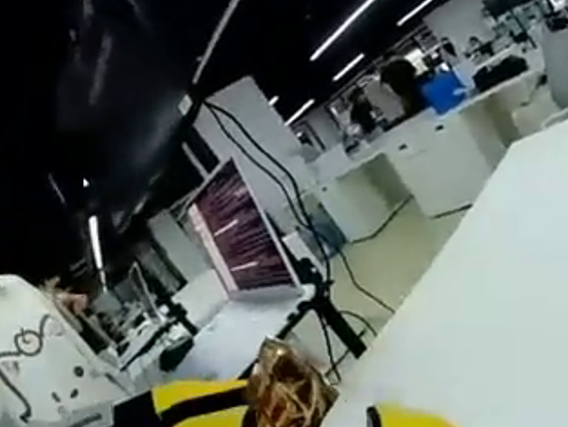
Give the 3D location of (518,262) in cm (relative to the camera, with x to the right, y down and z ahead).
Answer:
(34.6, 6.8, 49.0)

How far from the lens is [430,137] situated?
8.594 feet

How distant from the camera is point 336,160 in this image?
12.792 feet

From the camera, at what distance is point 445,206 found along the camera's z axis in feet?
9.383

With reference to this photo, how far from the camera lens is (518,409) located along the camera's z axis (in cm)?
27.7

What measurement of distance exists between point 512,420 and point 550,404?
0.040 metres

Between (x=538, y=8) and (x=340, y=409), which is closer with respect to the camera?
(x=340, y=409)

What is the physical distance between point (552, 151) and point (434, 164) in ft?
6.815

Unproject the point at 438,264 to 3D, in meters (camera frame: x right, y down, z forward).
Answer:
(0.290, 0.094, 0.678)

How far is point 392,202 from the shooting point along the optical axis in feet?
13.096

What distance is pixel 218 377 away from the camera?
0.539 metres

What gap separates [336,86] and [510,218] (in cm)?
536.2

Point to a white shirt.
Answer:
[8,351]

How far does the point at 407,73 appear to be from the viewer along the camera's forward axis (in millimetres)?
4404

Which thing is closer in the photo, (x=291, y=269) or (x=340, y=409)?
(x=340, y=409)

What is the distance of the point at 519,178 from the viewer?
28.86 inches

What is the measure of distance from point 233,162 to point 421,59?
235.04 inches

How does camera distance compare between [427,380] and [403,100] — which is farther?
[403,100]
